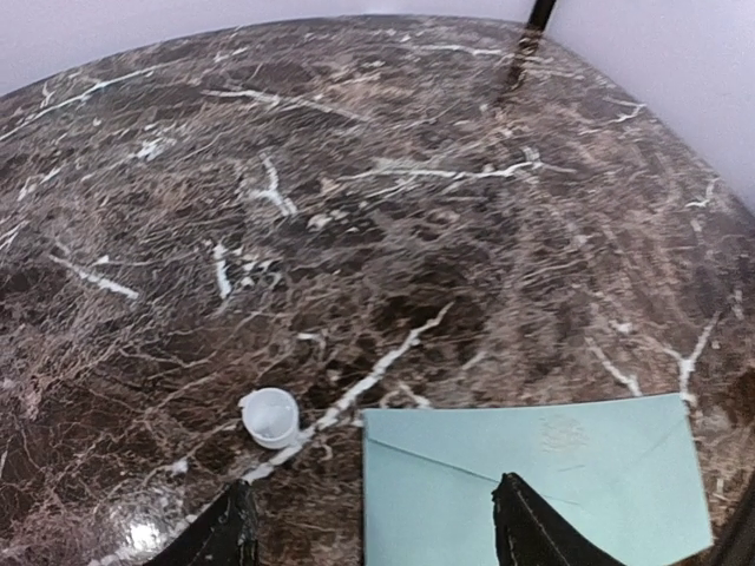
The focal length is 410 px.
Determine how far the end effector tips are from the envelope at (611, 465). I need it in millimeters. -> About 171 millimeters from the envelope at (611, 465).
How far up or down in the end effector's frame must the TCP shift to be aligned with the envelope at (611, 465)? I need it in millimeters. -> Shift 82 millimeters down.
